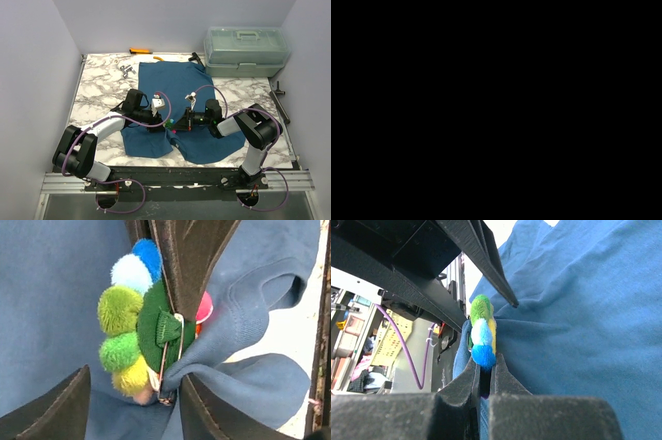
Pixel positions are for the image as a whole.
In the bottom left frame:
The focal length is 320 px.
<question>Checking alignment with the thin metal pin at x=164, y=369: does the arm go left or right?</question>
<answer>right</answer>
